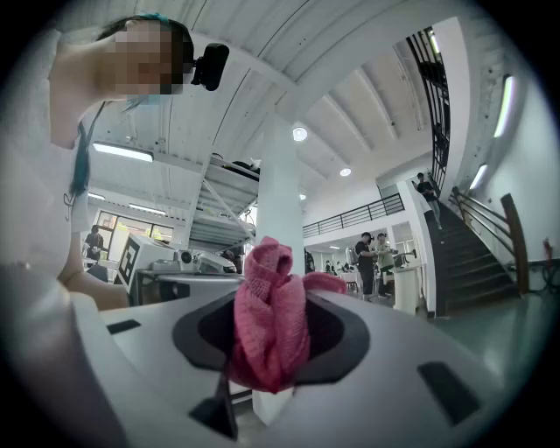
Depth-wise, point (384, 126) or point (378, 157): which comes first? -> point (384, 126)
Depth-wise, point (369, 132) or point (268, 210): which comes first? -> point (268, 210)
Depth-wise, point (382, 146) or point (225, 139): which comes first? -> point (225, 139)
Work out how far point (283, 205) is from the camera's viewpoint. -> 0.86m
